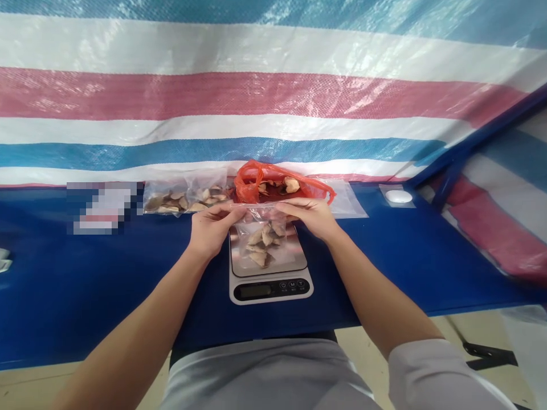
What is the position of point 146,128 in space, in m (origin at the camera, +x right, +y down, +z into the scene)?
(-0.211, -0.169, 0.291)

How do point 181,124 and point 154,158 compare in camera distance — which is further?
point 154,158

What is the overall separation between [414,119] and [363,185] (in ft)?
0.78

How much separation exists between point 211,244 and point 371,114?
40.6cm

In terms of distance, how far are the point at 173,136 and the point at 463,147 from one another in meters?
0.65

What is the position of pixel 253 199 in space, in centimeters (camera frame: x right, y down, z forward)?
(-4.0, -1.5, 35.2)

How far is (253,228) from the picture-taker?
301mm

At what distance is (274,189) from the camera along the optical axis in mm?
470

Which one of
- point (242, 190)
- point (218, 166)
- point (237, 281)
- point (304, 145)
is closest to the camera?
point (237, 281)

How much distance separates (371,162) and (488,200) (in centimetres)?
26.4

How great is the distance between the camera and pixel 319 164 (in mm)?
472

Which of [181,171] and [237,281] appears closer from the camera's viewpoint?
[237,281]

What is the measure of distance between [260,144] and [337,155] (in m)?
0.19

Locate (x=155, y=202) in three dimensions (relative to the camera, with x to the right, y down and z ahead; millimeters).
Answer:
(-237, -8, 354)

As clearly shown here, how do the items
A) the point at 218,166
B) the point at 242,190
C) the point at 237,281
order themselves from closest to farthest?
the point at 237,281
the point at 242,190
the point at 218,166

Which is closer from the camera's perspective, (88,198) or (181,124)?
(181,124)

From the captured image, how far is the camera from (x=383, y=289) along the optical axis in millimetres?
266

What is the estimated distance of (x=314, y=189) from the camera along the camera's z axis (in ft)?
1.50

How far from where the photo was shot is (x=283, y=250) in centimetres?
32.3

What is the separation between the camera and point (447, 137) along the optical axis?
0.43 meters

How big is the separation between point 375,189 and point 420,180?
0.12 m

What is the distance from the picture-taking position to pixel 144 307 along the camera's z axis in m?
0.22

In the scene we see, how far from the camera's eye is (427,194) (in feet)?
1.81
